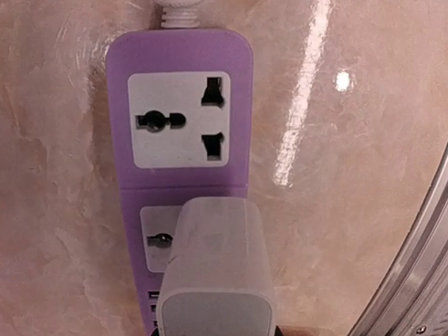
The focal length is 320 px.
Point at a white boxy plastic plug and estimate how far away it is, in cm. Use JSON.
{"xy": [215, 279], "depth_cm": 6.8}
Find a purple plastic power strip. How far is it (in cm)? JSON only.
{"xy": [181, 47], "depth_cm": 9.6}
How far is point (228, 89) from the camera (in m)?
0.102
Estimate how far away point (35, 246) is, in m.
0.164
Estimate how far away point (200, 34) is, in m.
0.095
